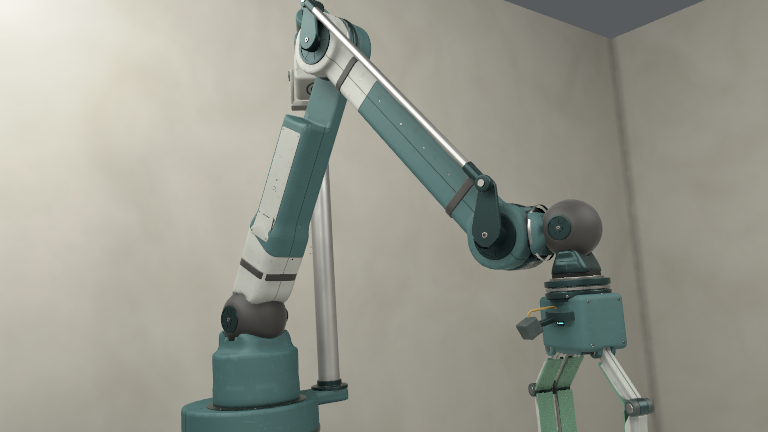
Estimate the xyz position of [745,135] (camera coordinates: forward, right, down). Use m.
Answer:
(2.935, 1.731, -0.385)

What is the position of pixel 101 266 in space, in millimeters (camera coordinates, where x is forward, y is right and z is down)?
(1703, -785, 140)

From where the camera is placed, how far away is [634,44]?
3.409 m

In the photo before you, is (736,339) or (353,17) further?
(736,339)

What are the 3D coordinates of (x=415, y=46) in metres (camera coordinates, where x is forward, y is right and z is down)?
(2.566, 0.132, -0.710)

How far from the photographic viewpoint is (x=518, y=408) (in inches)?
103.26

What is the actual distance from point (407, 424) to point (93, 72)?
5.176 feet

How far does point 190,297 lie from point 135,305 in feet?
0.523

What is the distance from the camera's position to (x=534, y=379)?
2.711 meters

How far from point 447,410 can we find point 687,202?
1.727 m

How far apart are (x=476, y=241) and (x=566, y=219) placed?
13.2cm

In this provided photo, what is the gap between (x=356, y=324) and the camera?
2186 millimetres

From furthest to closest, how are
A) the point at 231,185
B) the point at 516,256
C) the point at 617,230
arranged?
1. the point at 617,230
2. the point at 231,185
3. the point at 516,256

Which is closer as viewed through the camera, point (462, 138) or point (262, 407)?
point (262, 407)

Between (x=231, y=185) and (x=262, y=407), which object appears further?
(x=231, y=185)

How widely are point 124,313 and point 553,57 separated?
2.411 m

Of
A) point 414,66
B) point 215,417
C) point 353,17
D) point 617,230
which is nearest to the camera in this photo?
point 215,417

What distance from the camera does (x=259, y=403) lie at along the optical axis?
4.017 feet

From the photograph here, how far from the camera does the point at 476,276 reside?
2586mm

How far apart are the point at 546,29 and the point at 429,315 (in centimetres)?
168.2

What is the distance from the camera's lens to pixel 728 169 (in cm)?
299.1

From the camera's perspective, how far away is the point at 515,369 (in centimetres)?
264.7

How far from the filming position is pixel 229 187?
1968 mm
